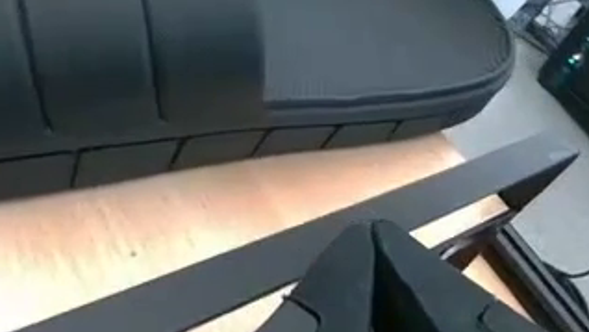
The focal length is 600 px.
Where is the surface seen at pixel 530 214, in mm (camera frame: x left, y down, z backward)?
(-714, 145, -1823)

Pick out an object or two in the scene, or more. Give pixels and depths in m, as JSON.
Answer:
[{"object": "slide", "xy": [86, 13], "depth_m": 0.128}]

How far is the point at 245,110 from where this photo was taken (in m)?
0.16

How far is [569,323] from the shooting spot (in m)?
0.40

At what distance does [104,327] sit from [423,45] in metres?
0.15

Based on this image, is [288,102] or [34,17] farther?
[288,102]

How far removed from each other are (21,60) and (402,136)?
13.0cm

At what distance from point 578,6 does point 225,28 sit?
8.790ft

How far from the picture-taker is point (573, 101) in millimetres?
2300

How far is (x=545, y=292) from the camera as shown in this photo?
1.336 ft

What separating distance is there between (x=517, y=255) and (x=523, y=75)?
213.7cm

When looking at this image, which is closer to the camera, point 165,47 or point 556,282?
point 165,47

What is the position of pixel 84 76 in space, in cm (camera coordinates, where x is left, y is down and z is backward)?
(4.4, -1.9, -12.7)

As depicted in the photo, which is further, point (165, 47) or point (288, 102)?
point (288, 102)

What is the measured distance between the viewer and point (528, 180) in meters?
0.17

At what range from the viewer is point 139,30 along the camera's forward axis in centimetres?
13.2

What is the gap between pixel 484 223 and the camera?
0.20m

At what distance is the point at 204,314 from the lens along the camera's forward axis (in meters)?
0.11
